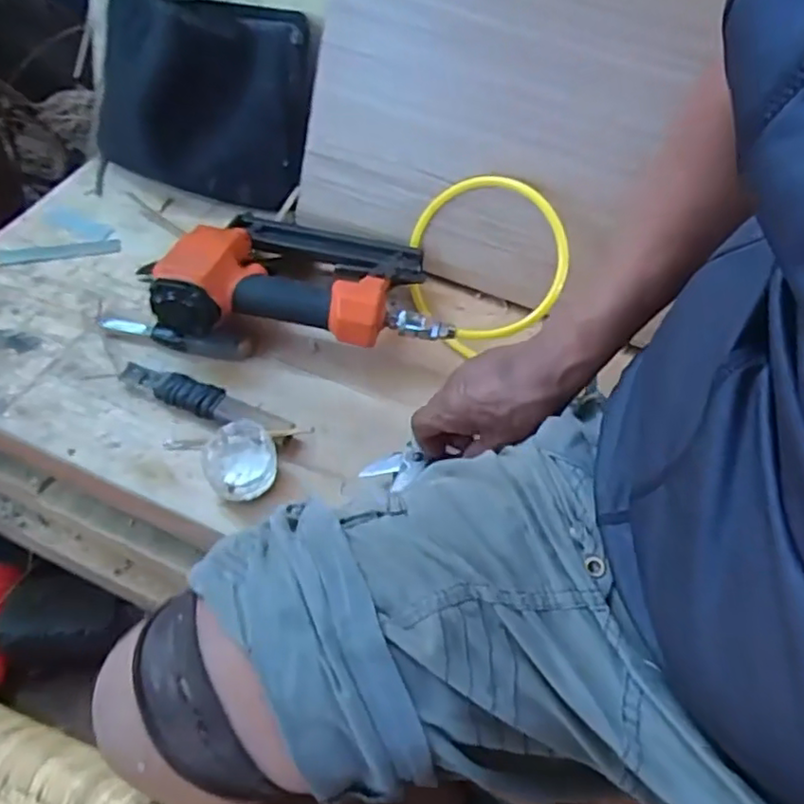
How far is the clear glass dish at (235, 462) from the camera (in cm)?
49.5
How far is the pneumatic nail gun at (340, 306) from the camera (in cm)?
58.2
